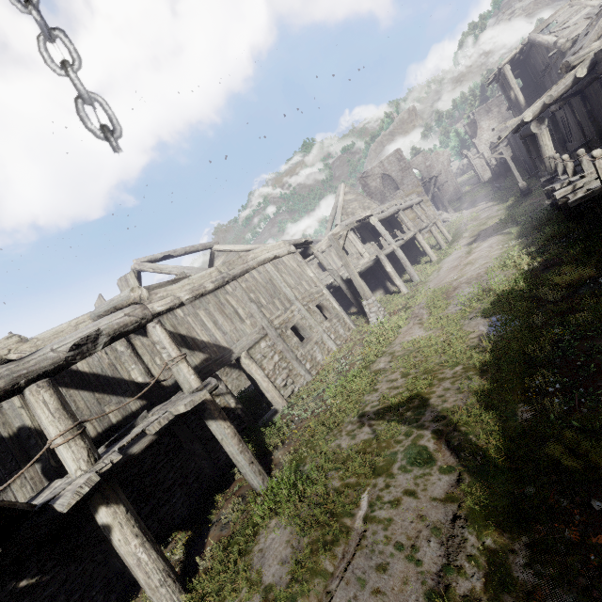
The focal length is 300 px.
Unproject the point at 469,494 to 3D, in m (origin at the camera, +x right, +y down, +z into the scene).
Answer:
(2.10, 2.41, 3.75)

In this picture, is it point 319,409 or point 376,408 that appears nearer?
point 376,408

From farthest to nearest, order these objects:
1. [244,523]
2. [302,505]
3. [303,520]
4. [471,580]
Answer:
[244,523], [302,505], [303,520], [471,580]

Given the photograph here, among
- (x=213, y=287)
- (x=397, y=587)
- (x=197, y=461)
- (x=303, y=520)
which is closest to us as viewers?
(x=397, y=587)

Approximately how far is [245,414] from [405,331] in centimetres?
610

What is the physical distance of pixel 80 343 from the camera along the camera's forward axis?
18.6ft

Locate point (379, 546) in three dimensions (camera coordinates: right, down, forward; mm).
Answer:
(983, 3077, 3766)

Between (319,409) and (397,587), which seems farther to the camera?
(319,409)

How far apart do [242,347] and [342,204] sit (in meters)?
15.9

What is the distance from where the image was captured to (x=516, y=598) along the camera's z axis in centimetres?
268

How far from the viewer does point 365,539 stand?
3.98 meters

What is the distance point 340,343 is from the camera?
568 inches

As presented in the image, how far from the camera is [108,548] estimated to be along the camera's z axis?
20.2 ft

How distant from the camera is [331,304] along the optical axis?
15.6 m

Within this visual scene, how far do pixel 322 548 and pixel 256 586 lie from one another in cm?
105

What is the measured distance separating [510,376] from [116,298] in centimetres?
837

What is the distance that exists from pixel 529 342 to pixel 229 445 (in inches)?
262

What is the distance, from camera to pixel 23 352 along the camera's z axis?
16.8ft

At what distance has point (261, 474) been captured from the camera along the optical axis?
6707mm

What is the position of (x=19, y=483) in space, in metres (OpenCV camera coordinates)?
(-5.51, 3.58, 5.89)

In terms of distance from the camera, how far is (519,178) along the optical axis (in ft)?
88.2

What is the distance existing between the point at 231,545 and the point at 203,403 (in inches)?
104

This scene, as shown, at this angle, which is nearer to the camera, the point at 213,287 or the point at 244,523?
the point at 244,523
